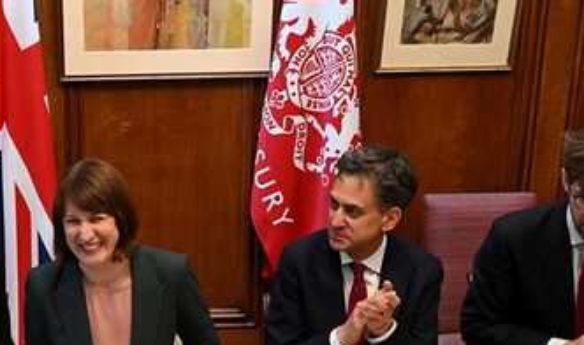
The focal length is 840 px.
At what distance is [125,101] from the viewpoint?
308 cm

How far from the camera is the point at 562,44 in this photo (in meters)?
3.37

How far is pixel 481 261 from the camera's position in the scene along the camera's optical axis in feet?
7.68

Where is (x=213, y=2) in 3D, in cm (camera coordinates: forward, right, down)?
(305, -29, -61)

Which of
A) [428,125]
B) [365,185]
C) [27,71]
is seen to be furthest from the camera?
[428,125]

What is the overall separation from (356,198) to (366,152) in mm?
144

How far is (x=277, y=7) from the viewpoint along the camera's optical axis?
3129 millimetres

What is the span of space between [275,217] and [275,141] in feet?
0.92

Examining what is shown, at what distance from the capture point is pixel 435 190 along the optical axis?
339cm

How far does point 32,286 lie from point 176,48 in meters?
1.32

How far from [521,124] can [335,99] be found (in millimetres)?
826

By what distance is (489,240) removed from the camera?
2333mm

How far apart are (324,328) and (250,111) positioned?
1224 mm

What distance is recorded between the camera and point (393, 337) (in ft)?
6.63

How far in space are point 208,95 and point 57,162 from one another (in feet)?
2.04

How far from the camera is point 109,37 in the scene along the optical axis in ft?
9.82

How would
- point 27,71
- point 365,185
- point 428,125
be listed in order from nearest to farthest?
point 365,185
point 27,71
point 428,125

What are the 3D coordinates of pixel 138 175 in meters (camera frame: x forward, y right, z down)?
(3.15, -0.58, 0.01)

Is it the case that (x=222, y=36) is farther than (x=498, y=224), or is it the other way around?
(x=222, y=36)

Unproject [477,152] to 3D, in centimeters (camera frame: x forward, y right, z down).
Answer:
(339, 71, -8)

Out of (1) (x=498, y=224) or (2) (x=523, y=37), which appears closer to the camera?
(1) (x=498, y=224)

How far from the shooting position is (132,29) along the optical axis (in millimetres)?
3005

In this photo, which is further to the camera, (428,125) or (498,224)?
(428,125)
